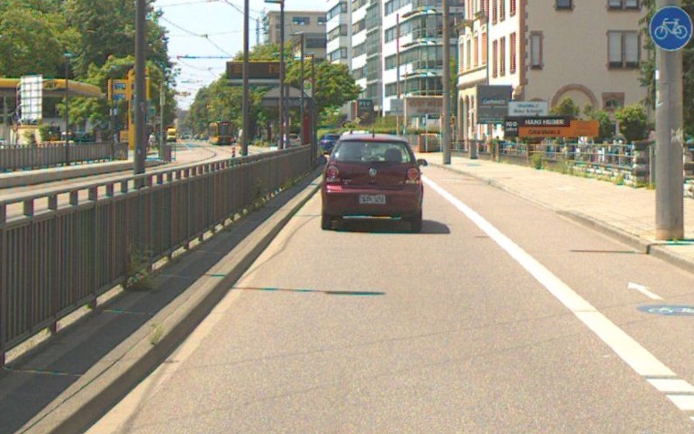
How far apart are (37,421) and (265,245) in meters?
11.9

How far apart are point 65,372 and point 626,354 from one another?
413cm

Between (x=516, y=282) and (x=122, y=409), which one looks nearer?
(x=122, y=409)

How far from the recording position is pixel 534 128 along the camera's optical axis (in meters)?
72.1

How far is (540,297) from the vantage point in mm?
14319

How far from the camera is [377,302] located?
13.7m

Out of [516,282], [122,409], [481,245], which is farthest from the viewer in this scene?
[481,245]

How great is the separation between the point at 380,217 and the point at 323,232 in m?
1.17

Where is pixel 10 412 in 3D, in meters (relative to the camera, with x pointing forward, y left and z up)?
(7.40, 1.68, -0.92)

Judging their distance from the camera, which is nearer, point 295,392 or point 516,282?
point 295,392

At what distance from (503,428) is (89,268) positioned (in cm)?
456

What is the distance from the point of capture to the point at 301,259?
18150 millimetres

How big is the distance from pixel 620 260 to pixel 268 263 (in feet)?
15.4

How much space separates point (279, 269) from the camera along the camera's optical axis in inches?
665

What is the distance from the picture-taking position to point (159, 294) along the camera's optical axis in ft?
42.3

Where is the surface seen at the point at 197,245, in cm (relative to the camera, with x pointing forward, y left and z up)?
(1840, 187, -33)

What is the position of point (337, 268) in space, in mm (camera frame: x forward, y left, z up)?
(17073, 104, -573)

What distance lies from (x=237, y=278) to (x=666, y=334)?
5205 mm

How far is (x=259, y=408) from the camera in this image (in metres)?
8.14

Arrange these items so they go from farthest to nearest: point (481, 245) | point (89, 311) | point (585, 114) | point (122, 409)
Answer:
point (585, 114)
point (481, 245)
point (89, 311)
point (122, 409)

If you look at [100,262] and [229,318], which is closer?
[100,262]

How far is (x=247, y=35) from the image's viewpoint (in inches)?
1038

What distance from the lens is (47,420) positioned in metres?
7.30
